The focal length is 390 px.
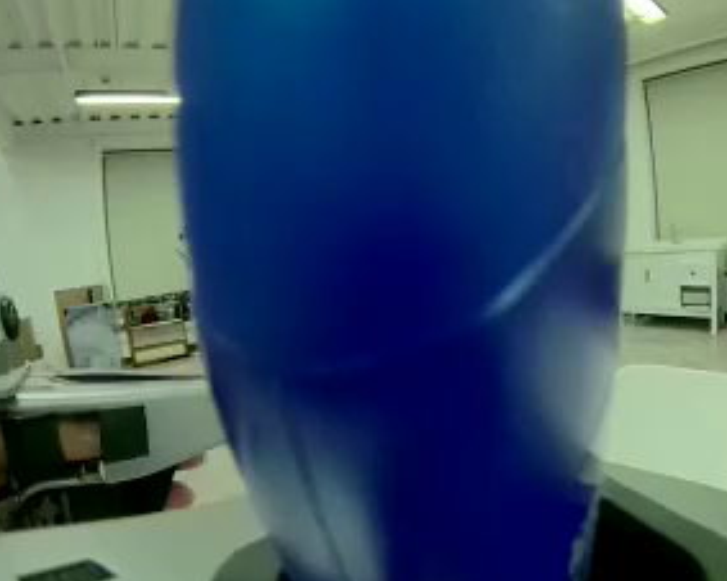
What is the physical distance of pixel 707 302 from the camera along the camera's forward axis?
2274 mm

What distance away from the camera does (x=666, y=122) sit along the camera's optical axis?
8.902 ft

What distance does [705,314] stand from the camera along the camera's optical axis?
2.304 m

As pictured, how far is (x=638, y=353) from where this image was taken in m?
2.312

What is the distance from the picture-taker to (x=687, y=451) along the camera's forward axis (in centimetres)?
84.6

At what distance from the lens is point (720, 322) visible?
231.4 cm

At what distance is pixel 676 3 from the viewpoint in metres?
1.907

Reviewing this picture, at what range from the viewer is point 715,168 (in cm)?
239.2

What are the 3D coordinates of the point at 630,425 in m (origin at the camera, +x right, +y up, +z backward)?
(0.775, -0.430, -0.947)

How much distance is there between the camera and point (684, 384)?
857 mm
